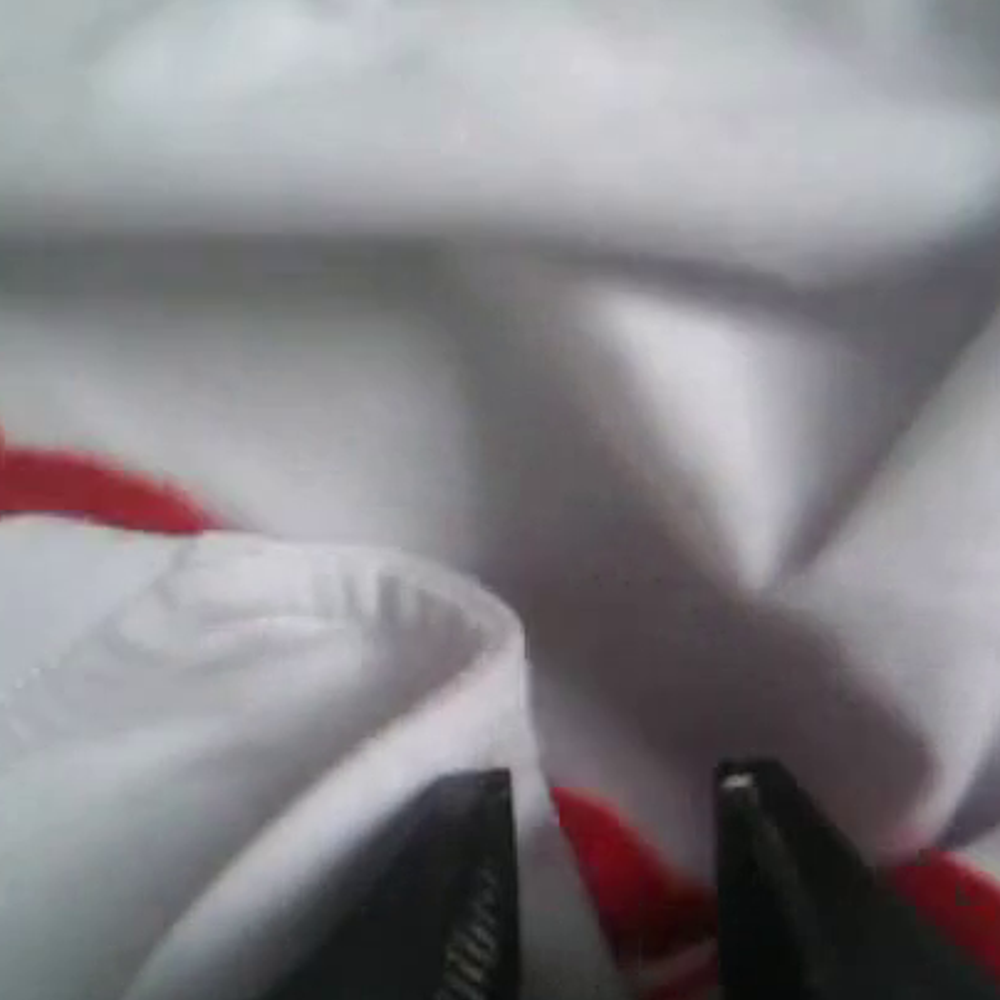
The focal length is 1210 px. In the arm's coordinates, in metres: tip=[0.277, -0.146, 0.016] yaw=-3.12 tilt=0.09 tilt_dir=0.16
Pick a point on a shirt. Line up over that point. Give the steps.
Shirt: pixel (922, 367)
Where the gripper would land: (630, 710)
Offset right in the image ≈ 0.032 m
Offset up in the image ≈ 0.041 m
Image right, in the arm's axes = (cos(yaw), sin(yaw)) = (cos(-3.12), sin(-3.12)) = (-1.000, -0.022)
Image up, in the arm's axes = (-sin(yaw), cos(yaw)) = (0.022, -1.000)
Move = offset right × image right + offset up × image up = 0.032 × (-1.000, -0.022) + 0.041 × (0.022, -1.000) = (-0.031, -0.042) m
New position = tip + move = (0.277, -0.146) + (-0.031, -0.042) = (0.246, -0.188) m
Distance to move = √((-0.031)² + (-0.042)²) = 0.052 m
Lined up before the move (within 0.02 m)? 0.052 ≥ 0.02, so no
